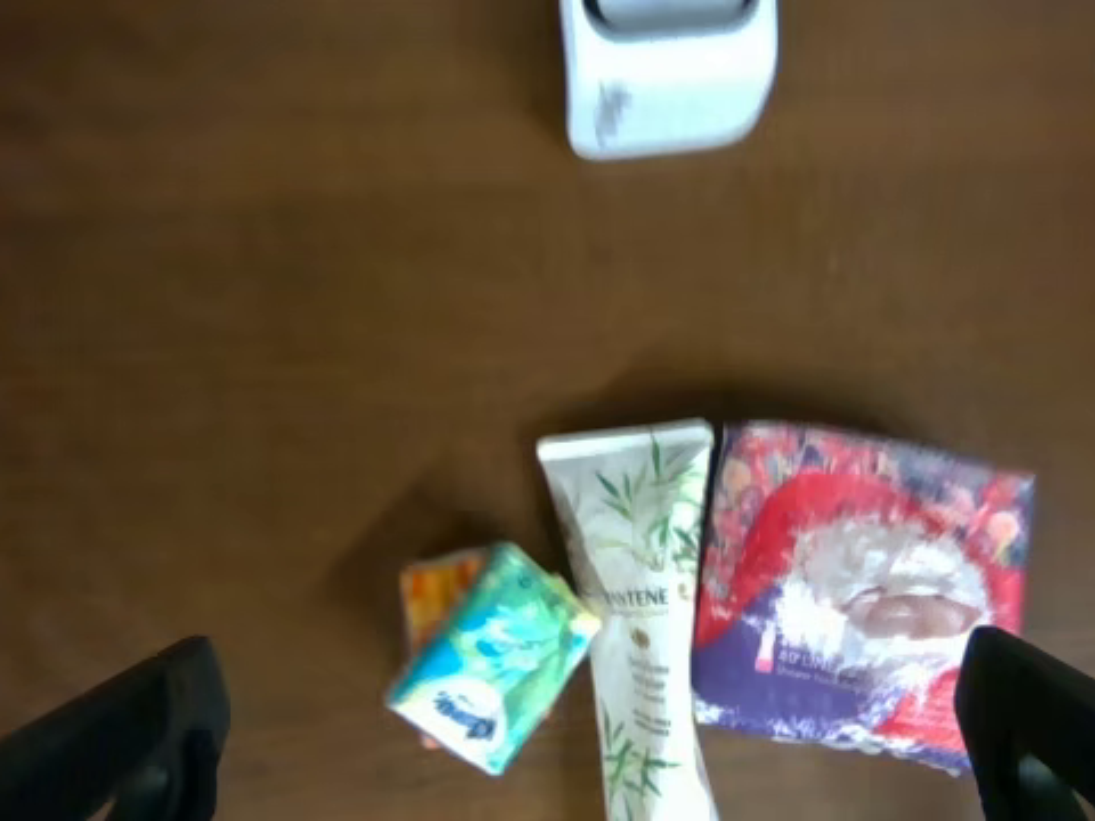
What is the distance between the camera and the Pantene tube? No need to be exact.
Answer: Roughly 13 inches.
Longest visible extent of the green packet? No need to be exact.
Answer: Best guess, 3 inches.
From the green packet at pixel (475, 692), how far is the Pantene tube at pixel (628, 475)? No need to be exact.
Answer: Roughly 4 inches.
